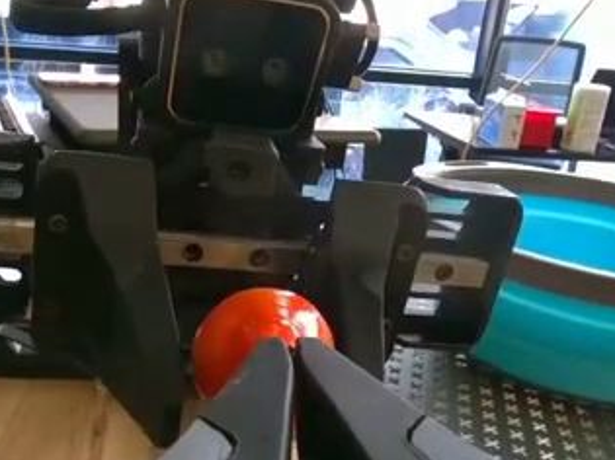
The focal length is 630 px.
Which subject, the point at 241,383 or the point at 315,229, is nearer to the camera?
the point at 241,383

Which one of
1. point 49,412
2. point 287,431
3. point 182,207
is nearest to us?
point 287,431

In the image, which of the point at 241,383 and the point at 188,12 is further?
the point at 188,12

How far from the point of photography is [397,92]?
3.60 meters

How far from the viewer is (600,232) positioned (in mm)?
421

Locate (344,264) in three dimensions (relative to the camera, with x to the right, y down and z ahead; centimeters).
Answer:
(0.8, 0.8, 15.5)

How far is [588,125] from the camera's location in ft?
7.20

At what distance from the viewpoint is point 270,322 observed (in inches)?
4.35

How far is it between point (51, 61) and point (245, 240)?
3.44 m

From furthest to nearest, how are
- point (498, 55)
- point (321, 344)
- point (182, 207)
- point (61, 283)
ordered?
1. point (498, 55)
2. point (182, 207)
3. point (61, 283)
4. point (321, 344)

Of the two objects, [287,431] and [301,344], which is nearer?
[287,431]

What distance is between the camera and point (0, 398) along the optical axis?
0.47 metres

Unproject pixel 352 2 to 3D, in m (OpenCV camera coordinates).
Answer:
(0.012, -0.067, 0.190)

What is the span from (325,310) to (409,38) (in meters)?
3.59

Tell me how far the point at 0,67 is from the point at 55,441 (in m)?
3.26

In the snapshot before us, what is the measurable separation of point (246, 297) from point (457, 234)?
10.9cm

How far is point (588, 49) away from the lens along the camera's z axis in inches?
143.57

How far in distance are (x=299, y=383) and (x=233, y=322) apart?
28mm

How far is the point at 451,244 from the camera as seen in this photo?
208mm

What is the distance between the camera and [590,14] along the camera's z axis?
3609mm

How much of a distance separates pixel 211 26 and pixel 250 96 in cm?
2.4

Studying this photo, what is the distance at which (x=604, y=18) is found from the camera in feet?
11.89

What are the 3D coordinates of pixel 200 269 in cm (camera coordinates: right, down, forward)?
(-3.3, 1.2, 19.2)
